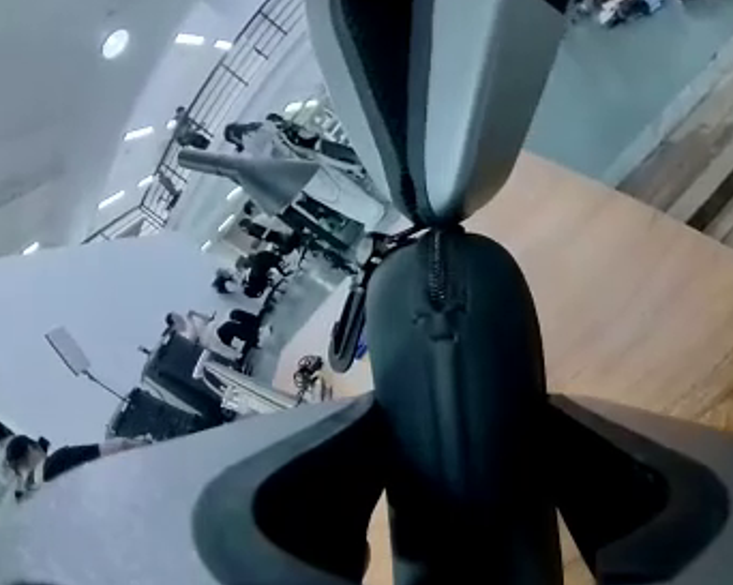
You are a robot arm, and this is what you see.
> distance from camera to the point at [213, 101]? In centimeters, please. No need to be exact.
Roughly 535 centimeters from the viewpoint.
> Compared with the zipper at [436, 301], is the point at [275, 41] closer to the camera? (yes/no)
no
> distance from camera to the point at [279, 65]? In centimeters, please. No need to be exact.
The depth is 501 centimeters.
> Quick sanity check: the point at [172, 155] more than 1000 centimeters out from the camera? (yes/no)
no
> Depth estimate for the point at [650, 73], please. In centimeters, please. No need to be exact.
93 centimeters or so.
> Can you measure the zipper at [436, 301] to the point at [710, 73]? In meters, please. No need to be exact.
~1.65 meters
